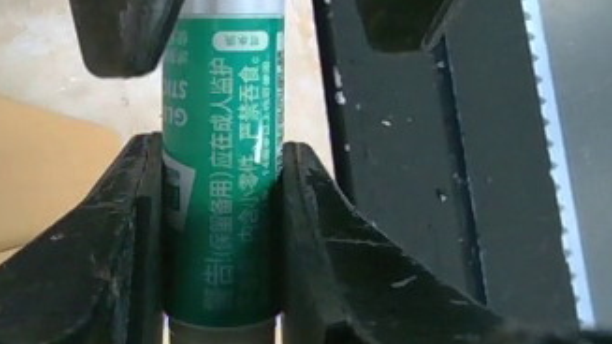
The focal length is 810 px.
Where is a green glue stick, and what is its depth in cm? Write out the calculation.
Location: (227, 42)
Endpoints: (167, 183), (274, 183)
Span in the image = 274 - 167 = 107 px
Real span ≈ 1.6 cm
Distance = focal length · real span / span in the image = 810 · 1.6 / 107 = 12.1 cm
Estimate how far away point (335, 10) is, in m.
0.374
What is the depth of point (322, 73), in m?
0.369
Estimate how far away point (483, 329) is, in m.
0.067
